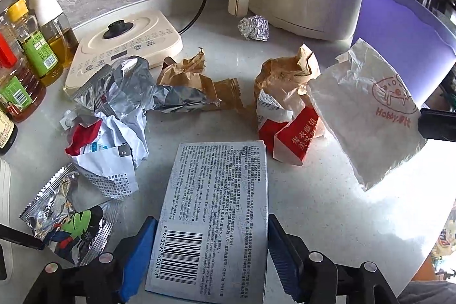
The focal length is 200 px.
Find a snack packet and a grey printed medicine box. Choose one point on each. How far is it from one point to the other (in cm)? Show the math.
Snack packet: pixel (66, 223), depth ≈ 10.1 cm
Grey printed medicine box: pixel (215, 220), depth ≈ 10.8 cm
Offset across the image ≈ 9.5 cm
Depth offset = 10.8 − 10.1 = 0.7 cm
Straight-line distance = √(offset across the image² + depth offset²) = √(9.5² + 0.7²) = 9.5 cm
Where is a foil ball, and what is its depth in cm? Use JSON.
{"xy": [254, 28], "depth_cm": 23.1}
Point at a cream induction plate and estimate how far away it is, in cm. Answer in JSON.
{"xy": [125, 44], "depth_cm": 22.9}
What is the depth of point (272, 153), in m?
0.167
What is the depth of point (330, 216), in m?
0.138
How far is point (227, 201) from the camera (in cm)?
11.4
